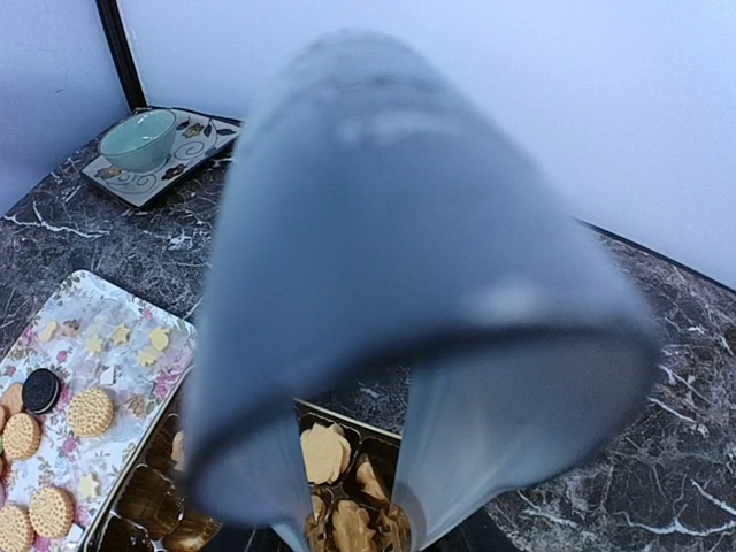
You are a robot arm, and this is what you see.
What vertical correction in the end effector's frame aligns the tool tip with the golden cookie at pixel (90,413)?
13.6 centimetres down.
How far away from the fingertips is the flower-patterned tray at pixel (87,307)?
39.3 centimetres.
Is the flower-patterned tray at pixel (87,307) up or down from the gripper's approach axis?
Down.
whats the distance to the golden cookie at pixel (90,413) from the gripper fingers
29.9 centimetres.
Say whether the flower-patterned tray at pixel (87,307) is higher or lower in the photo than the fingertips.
Higher.
